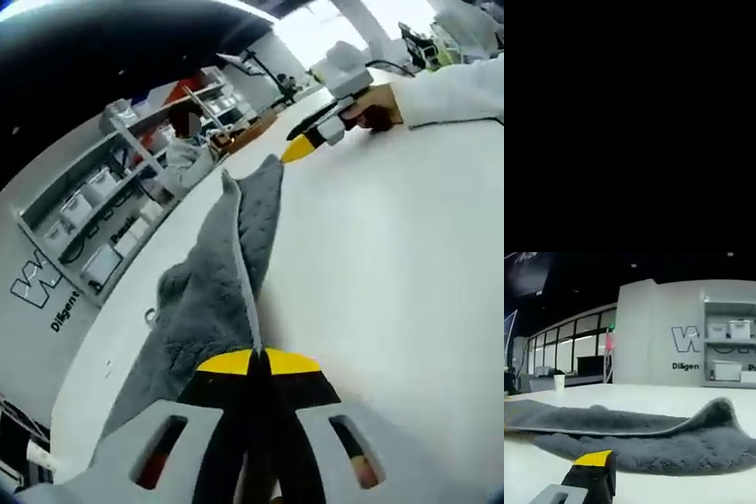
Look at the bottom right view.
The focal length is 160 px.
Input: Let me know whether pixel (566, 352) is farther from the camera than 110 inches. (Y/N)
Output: Y
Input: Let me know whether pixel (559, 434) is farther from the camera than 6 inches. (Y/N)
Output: Y
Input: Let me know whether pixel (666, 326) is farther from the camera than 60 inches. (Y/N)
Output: Y
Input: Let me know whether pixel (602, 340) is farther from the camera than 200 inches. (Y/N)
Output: N
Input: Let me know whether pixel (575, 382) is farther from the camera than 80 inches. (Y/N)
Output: Y
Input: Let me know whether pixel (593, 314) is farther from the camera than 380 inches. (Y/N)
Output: N
